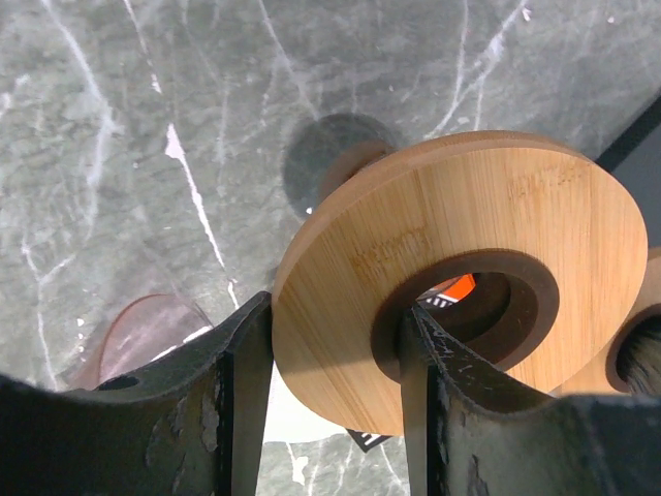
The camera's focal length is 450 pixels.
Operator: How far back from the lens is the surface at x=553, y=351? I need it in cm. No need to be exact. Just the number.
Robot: 15
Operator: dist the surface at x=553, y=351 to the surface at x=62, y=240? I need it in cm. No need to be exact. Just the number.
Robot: 29
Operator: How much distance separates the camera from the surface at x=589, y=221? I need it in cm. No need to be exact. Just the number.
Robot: 12
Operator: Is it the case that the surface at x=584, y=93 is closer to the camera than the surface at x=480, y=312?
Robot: no
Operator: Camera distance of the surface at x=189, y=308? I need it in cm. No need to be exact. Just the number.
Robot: 33
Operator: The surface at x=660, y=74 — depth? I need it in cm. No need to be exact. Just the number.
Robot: 36
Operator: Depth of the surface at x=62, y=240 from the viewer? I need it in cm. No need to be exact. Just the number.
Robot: 29
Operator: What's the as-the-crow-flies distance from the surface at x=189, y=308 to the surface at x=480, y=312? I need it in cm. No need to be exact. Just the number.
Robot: 23
